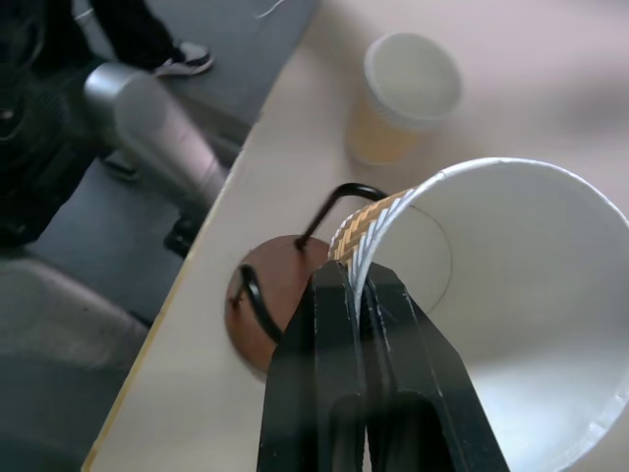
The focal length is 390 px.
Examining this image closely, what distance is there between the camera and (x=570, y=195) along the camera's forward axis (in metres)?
0.08

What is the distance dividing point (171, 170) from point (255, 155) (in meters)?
0.20

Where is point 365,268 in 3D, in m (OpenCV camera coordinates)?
(0.011, 0.007, 0.077)

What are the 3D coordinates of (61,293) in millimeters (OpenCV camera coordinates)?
(-265, 62, 411)

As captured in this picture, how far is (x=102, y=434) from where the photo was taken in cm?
24.2

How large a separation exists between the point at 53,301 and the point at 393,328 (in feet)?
1.45

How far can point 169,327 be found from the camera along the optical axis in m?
0.27

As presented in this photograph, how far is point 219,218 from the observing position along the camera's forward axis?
0.30 m

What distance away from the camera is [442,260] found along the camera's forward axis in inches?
5.64

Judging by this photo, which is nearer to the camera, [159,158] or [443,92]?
[443,92]

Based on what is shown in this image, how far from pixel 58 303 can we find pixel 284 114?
31.0 cm

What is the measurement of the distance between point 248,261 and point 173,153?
249 mm

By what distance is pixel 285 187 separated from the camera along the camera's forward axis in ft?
1.04

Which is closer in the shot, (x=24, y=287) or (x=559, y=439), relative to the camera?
(x=559, y=439)

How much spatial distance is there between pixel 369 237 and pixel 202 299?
0.22 m

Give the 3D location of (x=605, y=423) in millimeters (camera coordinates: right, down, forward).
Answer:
(65, 42, 85)

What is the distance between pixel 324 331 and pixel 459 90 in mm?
269

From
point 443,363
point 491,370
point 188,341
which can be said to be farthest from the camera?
point 188,341

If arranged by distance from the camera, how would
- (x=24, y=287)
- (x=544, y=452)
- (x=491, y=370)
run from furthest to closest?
1. (x=24, y=287)
2. (x=491, y=370)
3. (x=544, y=452)

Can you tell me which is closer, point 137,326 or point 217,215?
point 217,215

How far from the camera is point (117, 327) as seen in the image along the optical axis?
19.48 inches

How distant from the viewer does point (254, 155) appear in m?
0.32

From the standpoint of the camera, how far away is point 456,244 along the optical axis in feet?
0.45
